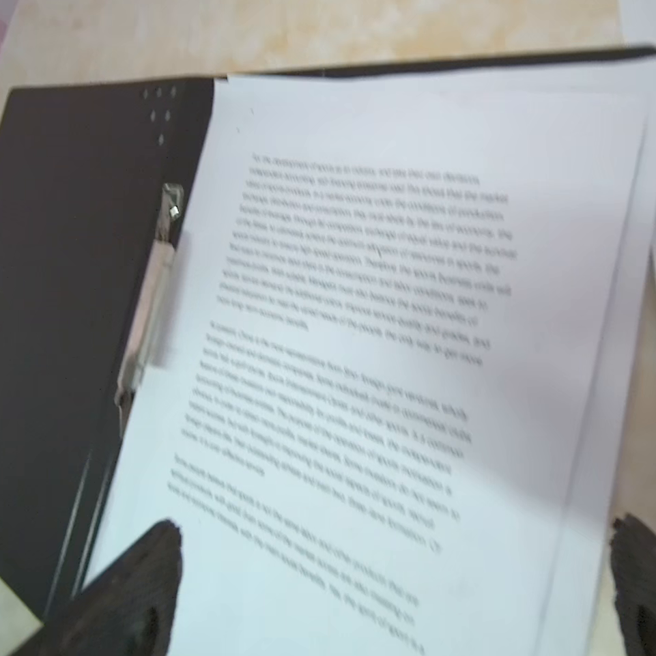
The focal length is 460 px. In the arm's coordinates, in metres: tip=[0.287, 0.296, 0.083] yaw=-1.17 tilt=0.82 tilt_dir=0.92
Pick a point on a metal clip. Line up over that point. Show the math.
Metal clip: pixel (155, 298)
Spot straight below the gripper: (489, 483)
Error right in the image ≈ -0.160 m
Error up in the image ≈ 0.073 m
Image right, in the arm's axes = (cos(yaw), sin(yaw)) = (cos(-1.17), sin(-1.17)) = (0.390, -0.921)
Image up, in the arm's axes = (-sin(yaw), cos(yaw)) = (0.921, 0.390)
Move = error right × image right + error up × image up = -0.160 × (0.390, -0.921) + 0.073 × (0.921, 0.390) = (0.005, 0.176) m
Target = tip + move = (0.287, 0.296) + (0.005, 0.176) = (0.292, 0.472) m
Distance to move = √(0.005² + 0.176²) = 0.176 m
Already lined up (within 0.02 m)? 0.176 ≥ 0.02, so no
